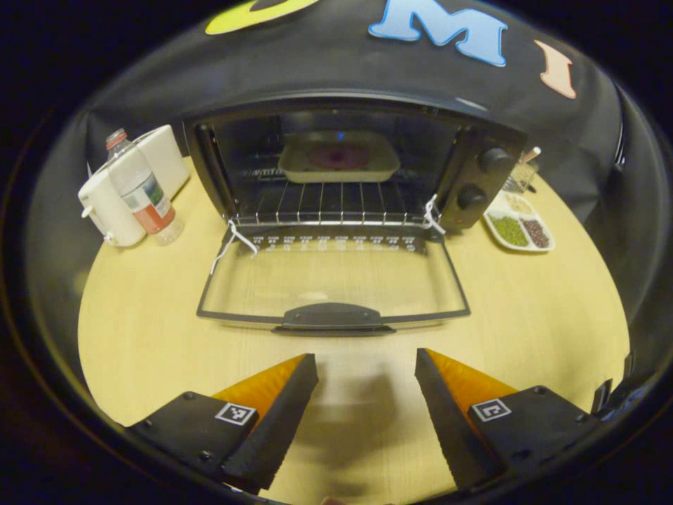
How far back from the lens is the table at pixel (528, 308)?
Options: 21.9 centimetres | 40.4 centimetres
Answer: 21.9 centimetres
Camera-to-point at (524, 374) range?
Options: 16.2 centimetres | 115.5 centimetres | 31.2 centimetres | 60.1 centimetres
Answer: 16.2 centimetres
Which is closest to the camera between the point at (520, 221) and the point at (240, 374)?
Options: the point at (520, 221) | the point at (240, 374)
Answer: the point at (240, 374)
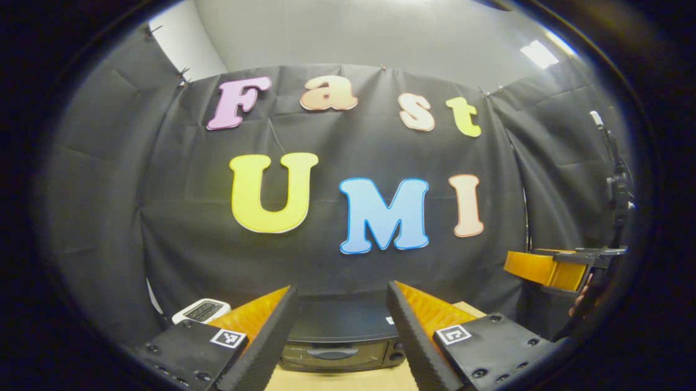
How far back from the lens is the point at (340, 125)?
Options: 690.8 centimetres | 168.1 centimetres | 82.9 centimetres | 340.7 centimetres
Answer: 82.9 centimetres
Camera-to-point at (298, 240) range?
Options: 350.8 centimetres | 34.0 centimetres | 161.1 centimetres | 74.0 centimetres
Answer: 74.0 centimetres
Which is closest to the camera between the point at (233, 173) and the point at (452, 90)?
Options: the point at (233, 173) | the point at (452, 90)
Answer: the point at (233, 173)
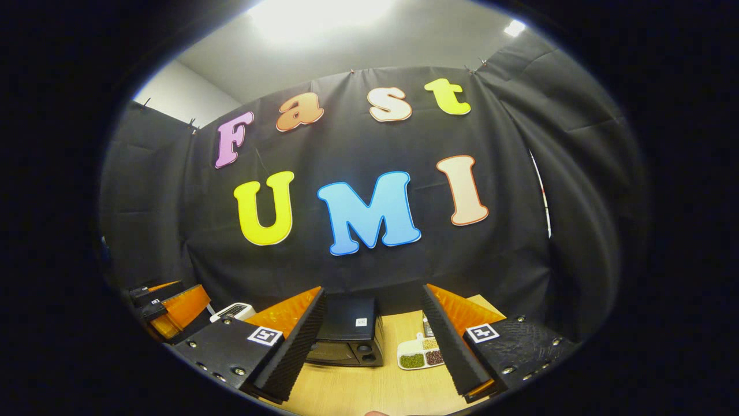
How far back from the lens is the point at (343, 288)?
Options: 215.4 centimetres | 121.3 centimetres | 68.3 centimetres
Answer: 68.3 centimetres
Camera-to-point at (518, 280) range?
Options: 103.3 centimetres | 58.3 centimetres | 183.1 centimetres | 324.4 centimetres
Answer: 58.3 centimetres
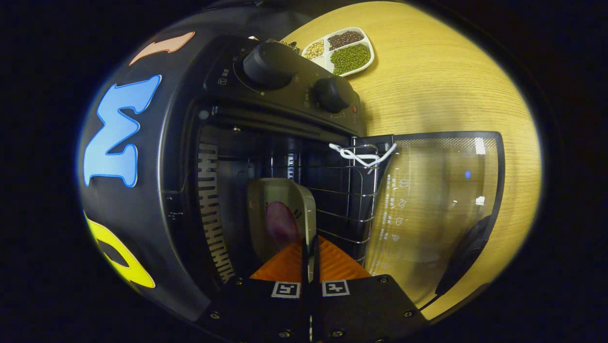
How far back from the lens is the point at (337, 143)?
Options: 6.9 centimetres | 14.7 centimetres | 10.1 centimetres | 4.7 centimetres
Answer: 14.7 centimetres
Camera-to-rack at pixel (335, 201) range?
Options: 6.5 centimetres | 10.4 centimetres | 16.6 centimetres | 26.5 centimetres
Answer: 16.6 centimetres
